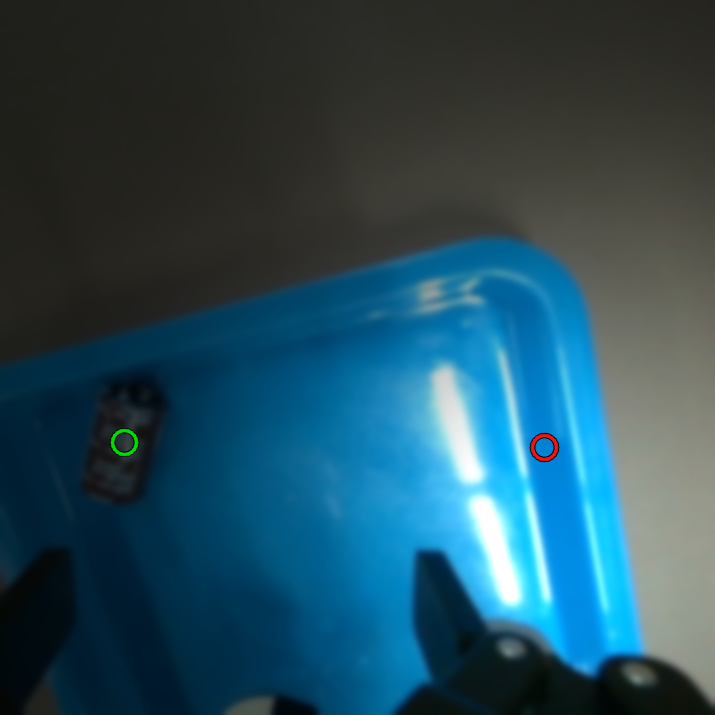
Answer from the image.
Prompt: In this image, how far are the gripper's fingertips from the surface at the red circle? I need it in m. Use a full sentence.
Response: The gap between the jaw tips and the surface at the red circle is about 0.145 meters.

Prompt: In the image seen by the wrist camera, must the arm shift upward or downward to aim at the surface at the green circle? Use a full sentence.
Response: In the wrist camera image, pointing straight at the surface at the green circle requires the gripper to move up.

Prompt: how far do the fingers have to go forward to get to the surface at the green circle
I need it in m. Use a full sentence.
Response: Projected onto the approach axis, the distance from the fingertips to the surface at the green circle comes to 0.076 meters.

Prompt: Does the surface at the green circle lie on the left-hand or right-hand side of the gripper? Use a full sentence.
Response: In this image, the surface at the green circle sits on the gripper's left.

